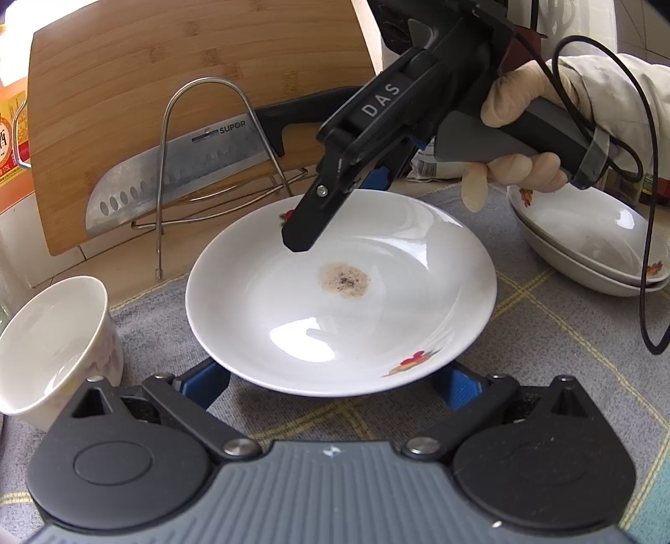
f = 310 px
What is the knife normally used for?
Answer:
Cutting and chopping food
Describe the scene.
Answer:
A gripper is holding a white dish with a small brownish stain, above a grey cloth with yellow lines. Behind it, a knife and a wooden board stand in a metal rack, with a white cup to the left and more white dishes to the right. A gloved hand holds another black device marked DAS.
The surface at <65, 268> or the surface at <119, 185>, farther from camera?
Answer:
surface at <65, 268>
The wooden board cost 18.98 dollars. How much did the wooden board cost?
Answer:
The wooden board cost 18.98 dollars.
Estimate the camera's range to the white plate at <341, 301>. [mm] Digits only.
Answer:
183
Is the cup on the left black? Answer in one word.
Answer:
No
